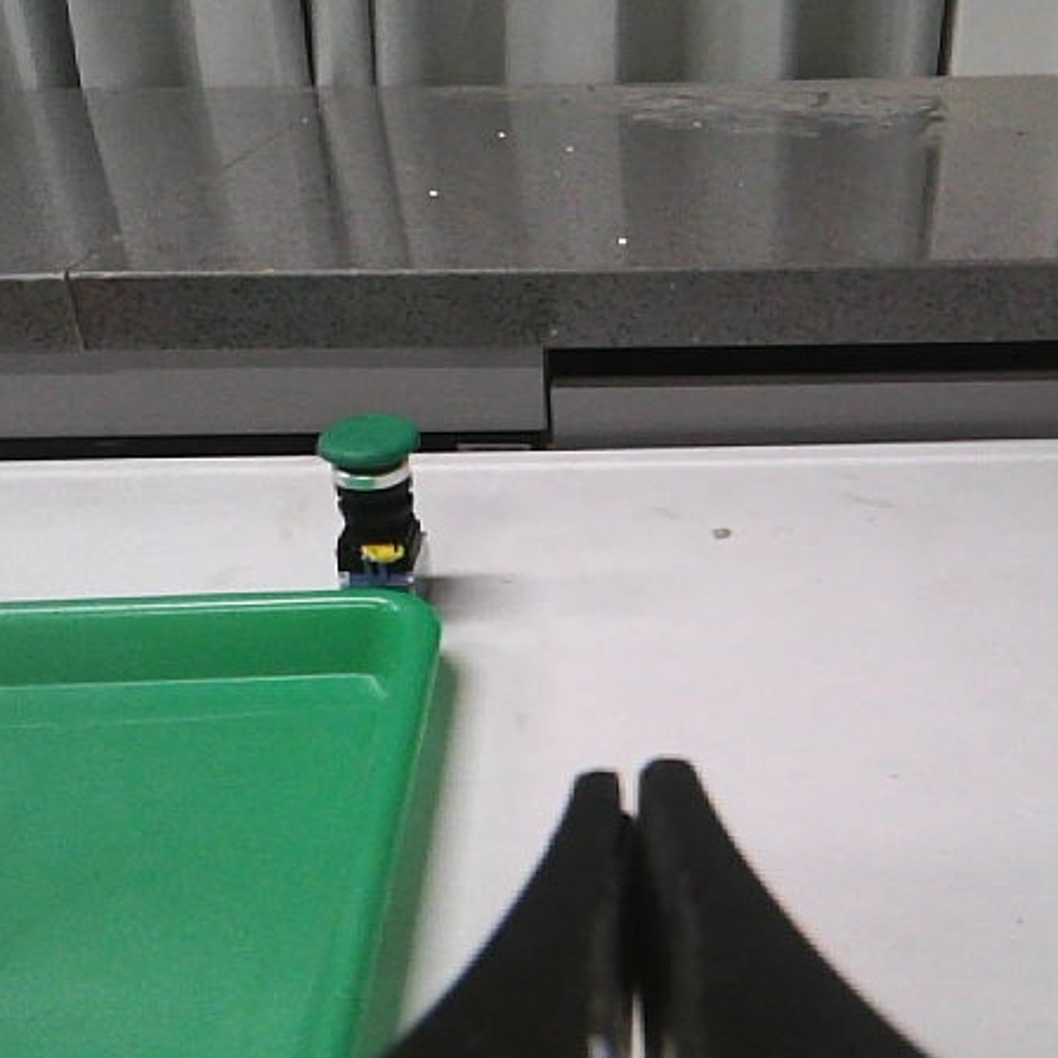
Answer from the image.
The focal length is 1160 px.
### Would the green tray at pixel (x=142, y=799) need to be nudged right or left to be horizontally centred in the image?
right

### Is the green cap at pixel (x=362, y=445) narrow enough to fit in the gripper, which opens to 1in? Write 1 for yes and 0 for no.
0

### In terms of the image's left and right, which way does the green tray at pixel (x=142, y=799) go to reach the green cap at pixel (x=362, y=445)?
right

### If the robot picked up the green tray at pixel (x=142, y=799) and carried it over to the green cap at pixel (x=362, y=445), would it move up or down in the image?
up

